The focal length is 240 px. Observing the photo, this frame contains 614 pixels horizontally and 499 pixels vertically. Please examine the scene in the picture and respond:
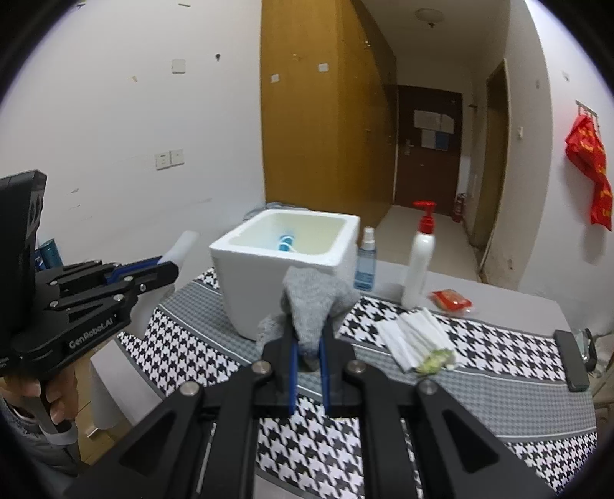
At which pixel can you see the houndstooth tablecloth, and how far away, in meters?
[479, 352], 0.293 meters

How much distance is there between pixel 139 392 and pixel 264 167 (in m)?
1.633

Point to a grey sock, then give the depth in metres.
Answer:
(312, 307), 0.100 metres

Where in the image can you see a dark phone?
(570, 359)

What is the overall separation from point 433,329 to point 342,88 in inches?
56.52

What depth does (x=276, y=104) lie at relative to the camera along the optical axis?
1.329 metres

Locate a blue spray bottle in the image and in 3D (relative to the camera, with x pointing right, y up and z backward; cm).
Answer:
(365, 264), at (11.2, -0.7, -45.0)

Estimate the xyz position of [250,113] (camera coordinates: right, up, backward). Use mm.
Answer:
(-386, 995, -1325)

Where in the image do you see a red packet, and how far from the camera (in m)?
[451, 300], 0.385 m

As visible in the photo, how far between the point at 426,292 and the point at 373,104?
80.73 inches

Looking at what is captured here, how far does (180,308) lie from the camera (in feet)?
1.382

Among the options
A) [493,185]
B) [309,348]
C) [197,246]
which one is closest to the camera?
[309,348]

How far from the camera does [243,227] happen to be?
1.156 feet

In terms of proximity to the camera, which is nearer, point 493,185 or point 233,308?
point 233,308

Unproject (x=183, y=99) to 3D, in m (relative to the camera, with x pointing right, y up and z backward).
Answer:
(-0.642, 0.834, -0.876)

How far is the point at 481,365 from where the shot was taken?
0.270 meters

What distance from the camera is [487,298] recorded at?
0.410 m

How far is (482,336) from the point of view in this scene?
320 millimetres

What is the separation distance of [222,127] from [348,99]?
0.824m

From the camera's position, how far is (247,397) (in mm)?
61

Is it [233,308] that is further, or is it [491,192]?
[491,192]

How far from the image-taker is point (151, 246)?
3.259 feet
